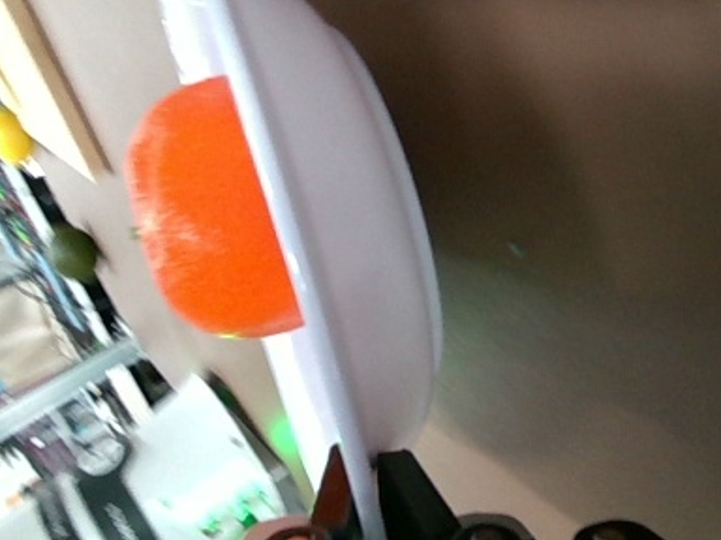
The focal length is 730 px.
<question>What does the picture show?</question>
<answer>A tilted close-up of a gripper holding a white dish with an orange, round object in it, above a pale surface.</answer>
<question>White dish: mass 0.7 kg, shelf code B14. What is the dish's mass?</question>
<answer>0.7 kg</answer>
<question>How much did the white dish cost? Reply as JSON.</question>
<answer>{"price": null, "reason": "The photo can't show what the dish cost."}</answer>
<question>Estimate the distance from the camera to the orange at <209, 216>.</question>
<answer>158 mm</answer>
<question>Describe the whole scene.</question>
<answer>A gripper holds the rim of a white dish with a bright orange, round fruit-like object in it, and the view is tilted. Nearby on the pale surface are a dark green round object and a yellow one next to something with a wooden edge. The background is blurry and cluttered.</answer>
